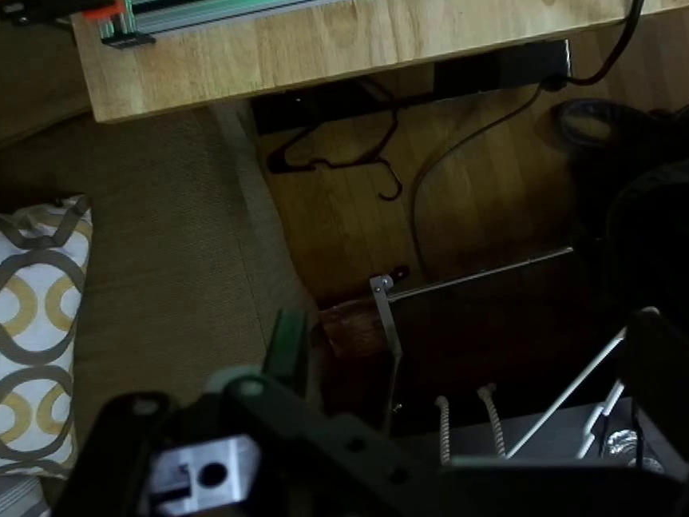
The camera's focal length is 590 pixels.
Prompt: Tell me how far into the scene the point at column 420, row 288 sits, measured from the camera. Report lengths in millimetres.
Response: The point at column 420, row 288 sits about 1270 millimetres away.

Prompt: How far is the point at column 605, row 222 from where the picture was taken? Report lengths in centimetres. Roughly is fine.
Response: The point at column 605, row 222 sits about 109 centimetres away.

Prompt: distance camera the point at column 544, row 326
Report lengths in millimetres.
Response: Close to 1312 millimetres.

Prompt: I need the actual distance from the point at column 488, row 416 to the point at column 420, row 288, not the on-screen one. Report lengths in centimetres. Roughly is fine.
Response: Straight line: 41 centimetres.

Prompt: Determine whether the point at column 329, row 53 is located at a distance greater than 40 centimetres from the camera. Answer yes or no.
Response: yes

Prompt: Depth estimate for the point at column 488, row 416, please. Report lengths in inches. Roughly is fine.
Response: 36 inches or so.

